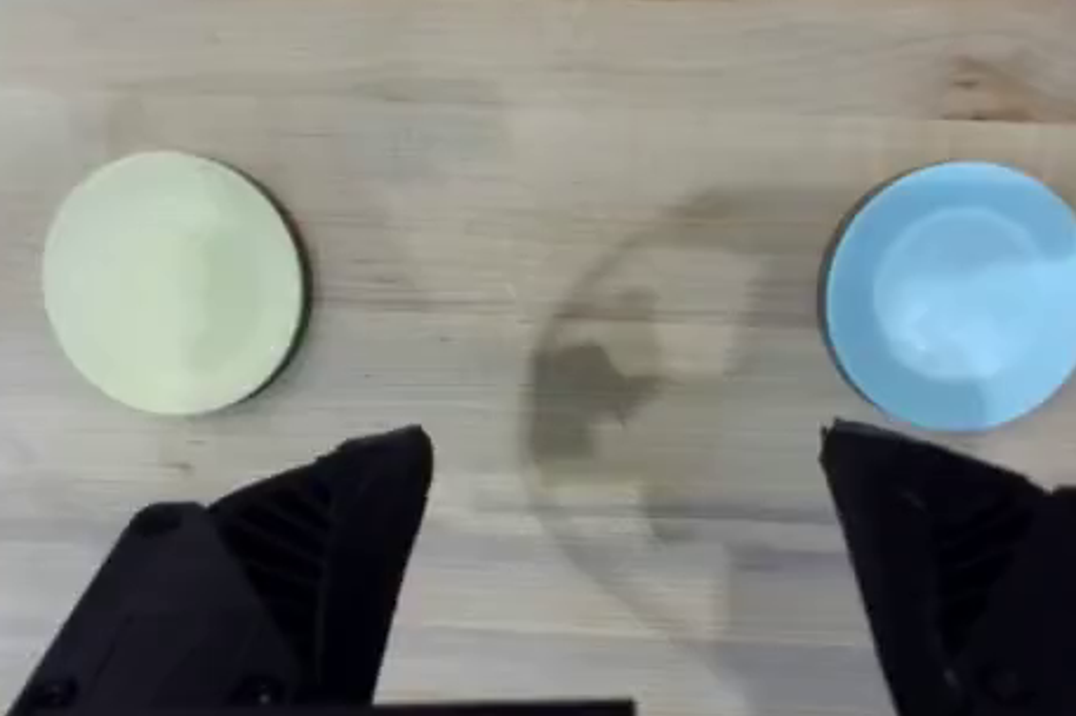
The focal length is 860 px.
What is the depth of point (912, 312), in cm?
37.1
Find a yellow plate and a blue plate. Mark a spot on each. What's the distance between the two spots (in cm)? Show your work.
Yellow plate: pixel (173, 260), depth ≈ 38.1 cm
Blue plate: pixel (957, 314), depth ≈ 37.1 cm
Difference in the image plane ≈ 34.4 cm
Depth difference = 38.1 − 37.1 = 1.0 cm
Straight-line distance = √(difference in the image plane² + depth difference²) = √(34.4² + 1.0²) = 34.4 cm
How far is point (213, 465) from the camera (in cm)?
39.3
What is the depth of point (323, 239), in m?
0.380
